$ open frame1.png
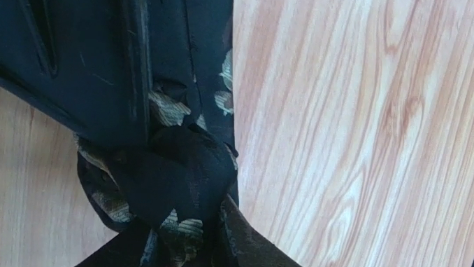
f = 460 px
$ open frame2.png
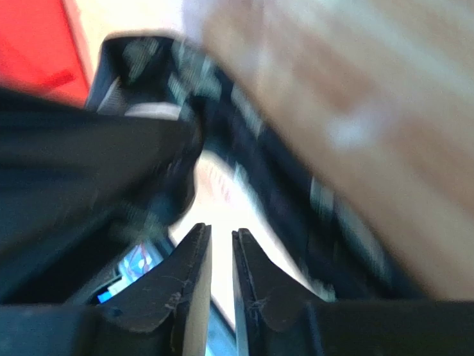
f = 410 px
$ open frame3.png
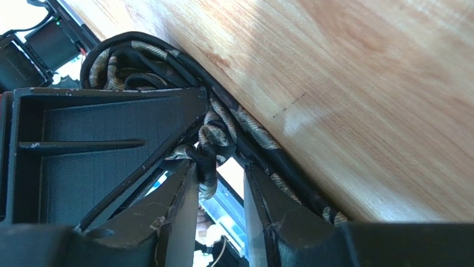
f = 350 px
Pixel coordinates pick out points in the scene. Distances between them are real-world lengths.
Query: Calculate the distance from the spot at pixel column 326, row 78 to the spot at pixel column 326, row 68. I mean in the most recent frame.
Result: Approximately 0.3cm
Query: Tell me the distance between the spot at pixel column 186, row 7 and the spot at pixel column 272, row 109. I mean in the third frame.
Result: Approximately 4.8cm
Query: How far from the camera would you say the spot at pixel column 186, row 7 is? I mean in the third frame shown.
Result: Approximately 12.2cm
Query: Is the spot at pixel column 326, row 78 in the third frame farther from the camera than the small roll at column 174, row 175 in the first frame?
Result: No
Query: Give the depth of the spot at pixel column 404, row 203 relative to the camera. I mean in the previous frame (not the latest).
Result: Approximately 9.9cm
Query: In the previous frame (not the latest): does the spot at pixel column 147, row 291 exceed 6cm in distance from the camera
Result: Yes
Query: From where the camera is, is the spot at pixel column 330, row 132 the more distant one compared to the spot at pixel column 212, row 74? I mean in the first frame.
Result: Yes
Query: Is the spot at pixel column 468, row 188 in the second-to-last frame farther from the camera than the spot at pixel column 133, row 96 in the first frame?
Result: No
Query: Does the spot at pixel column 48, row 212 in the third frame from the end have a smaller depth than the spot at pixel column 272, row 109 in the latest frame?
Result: No
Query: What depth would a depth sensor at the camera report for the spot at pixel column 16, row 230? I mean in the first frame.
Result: Approximately 15.2cm
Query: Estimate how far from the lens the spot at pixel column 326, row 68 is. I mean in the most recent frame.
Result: Approximately 8.0cm
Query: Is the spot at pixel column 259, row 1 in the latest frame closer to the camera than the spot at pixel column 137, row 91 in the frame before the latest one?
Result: Yes
